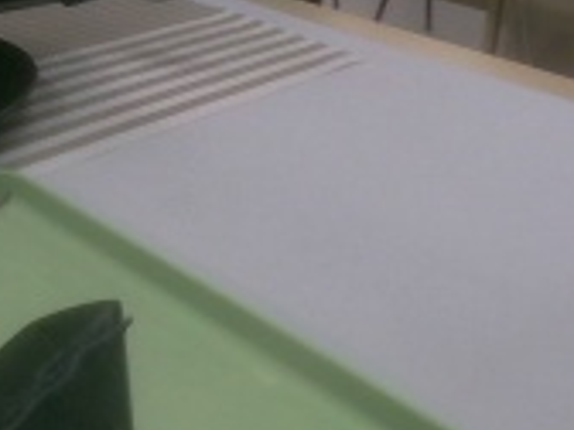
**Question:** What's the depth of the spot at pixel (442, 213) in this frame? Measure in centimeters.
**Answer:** 35.5 centimeters

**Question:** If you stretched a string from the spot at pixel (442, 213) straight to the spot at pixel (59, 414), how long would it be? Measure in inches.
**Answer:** 11.8 inches

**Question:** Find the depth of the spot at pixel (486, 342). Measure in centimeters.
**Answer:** 27.2 centimeters

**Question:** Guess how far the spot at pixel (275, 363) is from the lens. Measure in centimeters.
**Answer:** 25.5 centimeters

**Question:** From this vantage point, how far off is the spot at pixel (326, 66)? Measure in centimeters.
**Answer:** 51.7 centimeters

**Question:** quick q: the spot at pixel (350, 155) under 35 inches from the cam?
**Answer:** yep

